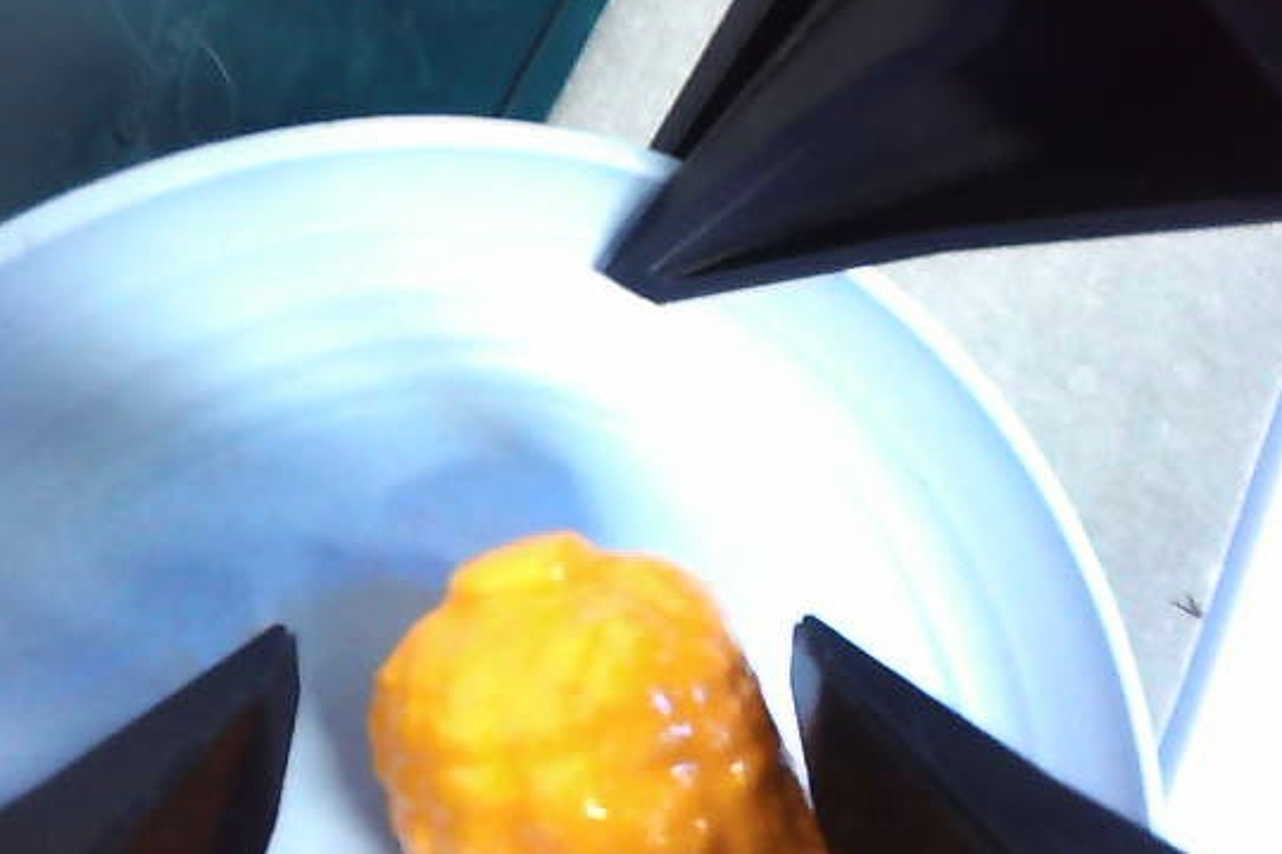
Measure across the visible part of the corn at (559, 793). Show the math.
Real size: about 4.1 cm
Endpoints: (402, 846), (772, 723)
Size in pixels = sqrt((772 - 402)^2 + (846 - 723)^2) = 390 px
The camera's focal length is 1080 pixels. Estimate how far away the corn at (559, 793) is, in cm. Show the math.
Depth = focal length * real size / size in pixels = 1080 * 4.1 / 390 = 11.4 cm
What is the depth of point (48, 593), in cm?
14.7
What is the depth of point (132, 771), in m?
0.089
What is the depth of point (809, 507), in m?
0.174
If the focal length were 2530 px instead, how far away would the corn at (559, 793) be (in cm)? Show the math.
Depth = focal length * real size / size in pixels = 2530 * 4.1 / 390 = 26.6 cm
